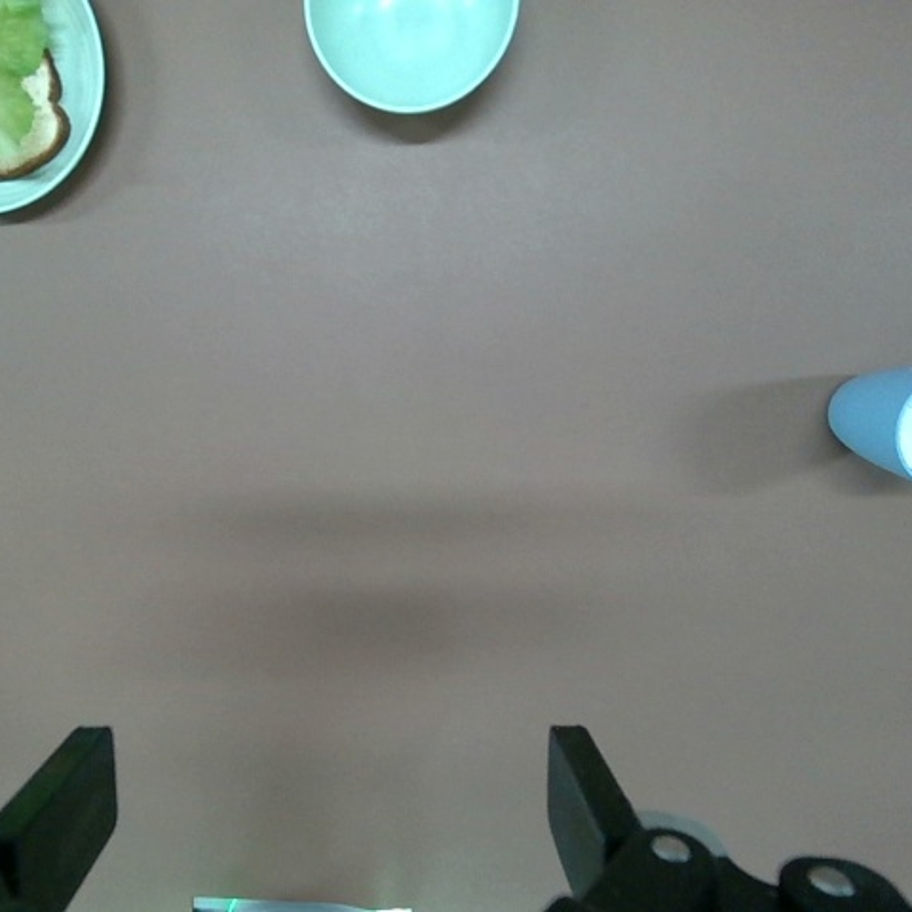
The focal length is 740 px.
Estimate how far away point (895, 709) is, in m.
0.587
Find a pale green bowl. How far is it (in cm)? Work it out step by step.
Position in the image: (401, 56)
Opposite edges: (318, 57), (500, 57)
Span in pixels = 500 − 318 = 182 px
True span ≈ 11.7 cm
Distance = focal length × true span / span in pixels = 740 × 11.7 / 182 = 47.6 cm
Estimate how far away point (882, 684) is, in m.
0.583
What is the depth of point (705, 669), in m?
0.588
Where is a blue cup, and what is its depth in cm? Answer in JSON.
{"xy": [865, 407], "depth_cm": 48.9}
